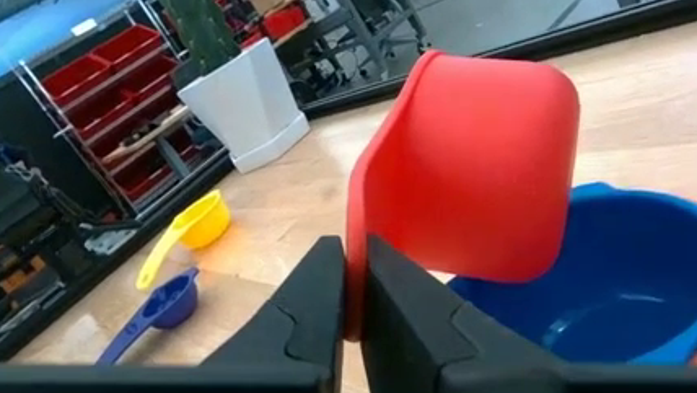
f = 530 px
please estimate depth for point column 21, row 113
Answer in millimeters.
3566mm
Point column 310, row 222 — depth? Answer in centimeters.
45.8cm
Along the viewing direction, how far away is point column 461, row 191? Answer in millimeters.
145mm
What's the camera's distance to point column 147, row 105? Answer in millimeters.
3692mm
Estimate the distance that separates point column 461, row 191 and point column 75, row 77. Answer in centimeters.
409.8cm
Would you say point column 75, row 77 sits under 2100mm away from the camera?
no
